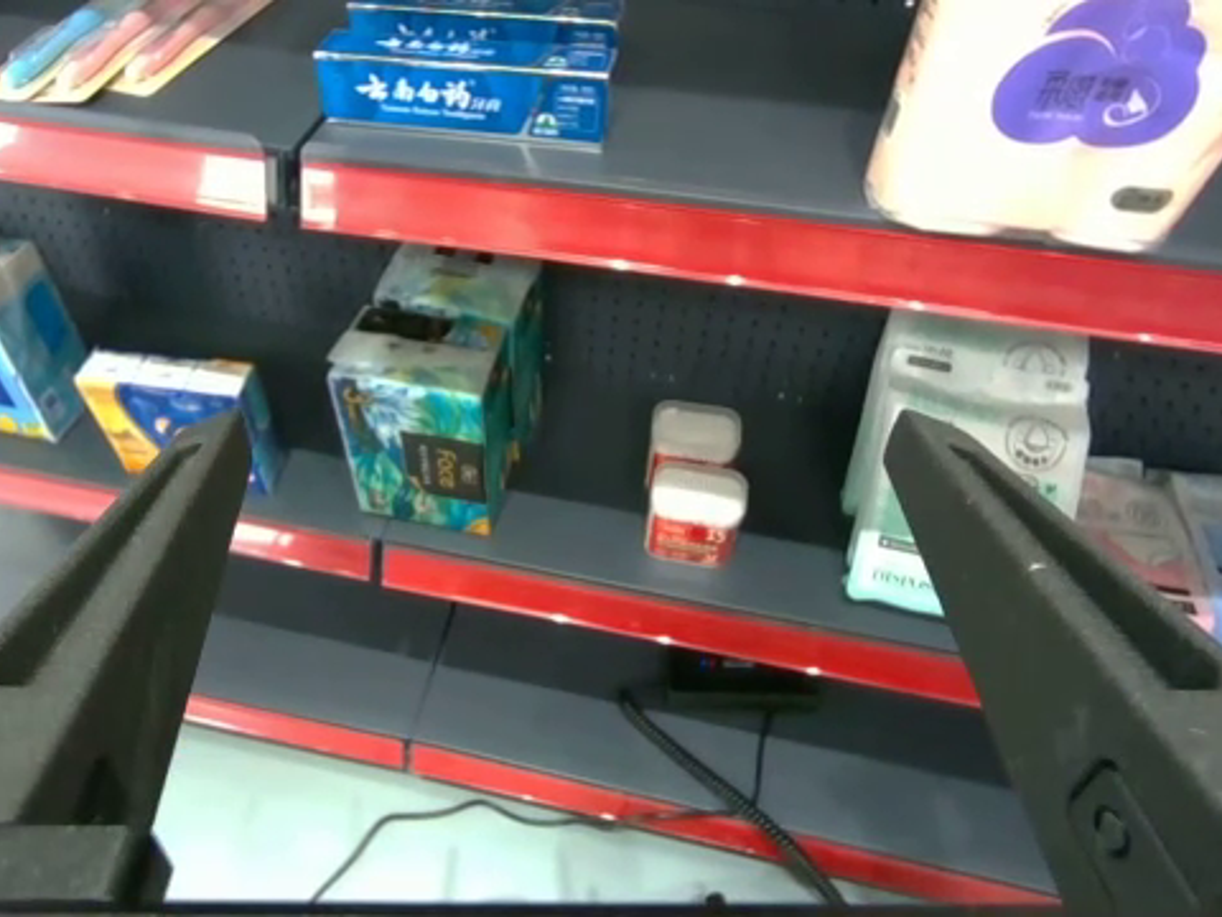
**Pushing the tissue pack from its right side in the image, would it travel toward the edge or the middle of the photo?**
the edge

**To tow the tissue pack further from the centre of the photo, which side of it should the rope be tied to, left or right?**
left

